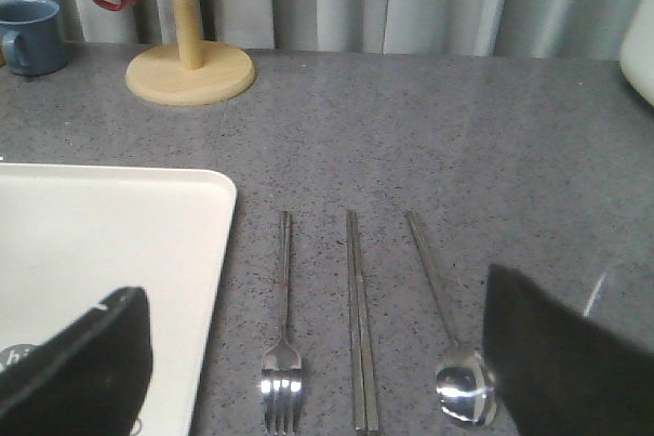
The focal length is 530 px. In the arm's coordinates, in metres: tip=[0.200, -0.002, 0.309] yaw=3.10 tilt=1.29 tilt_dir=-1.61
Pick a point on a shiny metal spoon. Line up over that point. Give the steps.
Shiny metal spoon: at (464, 383)
Where the gripper would land: below the image
Offset right in the image ≈ 0.083 m
Offset up in the image ≈ 0.114 m
Image right, in the arm's axes = (cos(yaw), sin(yaw)) = (cos(3.10), sin(3.10)) = (-0.999, 0.042)
Image up, in the arm's axes = (-sin(yaw), cos(yaw)) = (-0.042, -0.999)
Move = offset right × image right + offset up × image up = 0.083 × (-0.999, 0.042) + 0.114 × (-0.042, -0.999) = (-0.088, -0.110) m
Target = tip + move = (0.200, -0.002) + (-0.088, -0.110) = (0.112, -0.112) m
Distance to move = √((-0.088)² + (-0.110)²) = 0.141 m
Lined up before the move (within 0.02 m)? 0.141 ≥ 0.02, so no
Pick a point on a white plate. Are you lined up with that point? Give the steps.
White plate: at (63, 234)
Where the gripper would land: below the image
Offset right in the image ≈ -0.202 m
Offset up in the image ≈ 0.233 m
Image right, in the arm's axes = (cos(yaw), sin(yaw)) = (cos(3.10), sin(3.10)) = (-0.999, 0.042)
Image up, in the arm's axes = (-sin(yaw), cos(yaw)) = (-0.042, -0.999)
Move = offset right × image right + offset up × image up = -0.202 × (-0.999, 0.042) + 0.233 × (-0.042, -0.999) = (0.192, -0.241) m
Target = tip + move = (0.200, -0.002) + (0.192, -0.241) = (0.392, -0.243) m
Distance to move = √(0.192² + (-0.241)²) = 0.308 m
Lined up (within 0.02 m)? 0.308 ≥ 0.02, so no
